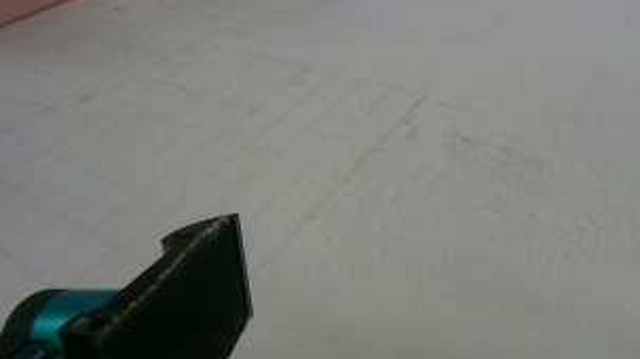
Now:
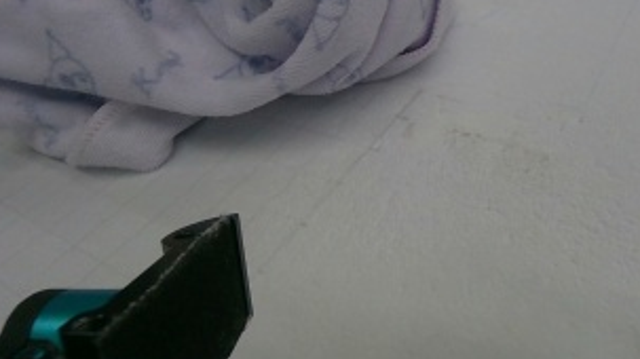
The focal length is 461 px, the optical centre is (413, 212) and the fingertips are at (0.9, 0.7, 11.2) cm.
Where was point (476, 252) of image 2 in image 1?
[473, 247]
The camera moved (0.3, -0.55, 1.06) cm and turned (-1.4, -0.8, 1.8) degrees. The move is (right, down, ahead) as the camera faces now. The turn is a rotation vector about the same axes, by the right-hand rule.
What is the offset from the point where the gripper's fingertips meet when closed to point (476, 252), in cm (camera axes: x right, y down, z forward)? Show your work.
Match in image 1: (473, 247)
Lens distortion: small
With the camera's turn undone = (473, 247) rotated by (1.4, 0.8, -1.8) degrees = (480, 234)
Disparity in y = 234 - 252 = -18 px
Pixels from centre = 234 - 212 = 22 px
Depth = (focal length * move down - pixels from centre * move ahead) / disparity = (461 * (-0.55) - 22 * 1.06) / (-18) = (-253.55 - 23.32) / (-18) = -276.87 / (-18) = 15.4 cm
Right of the camera = (x - centre x) * depth / focal length = (476 - 413) * 15.4 / 461 = 2.1 cm
Down from the camera = (y - centre y) * depth / focal length = (252 - 212) * 15.4 / 461 = 1.3 cm
From the fingertips = (right, down, depth) - fingertips = (2.1, 1.3, 15.4) - (0.9, 0.7, 11.2) = (1.2, 0.6, 4.2) cm
Would closing now pinch that exact spot? no
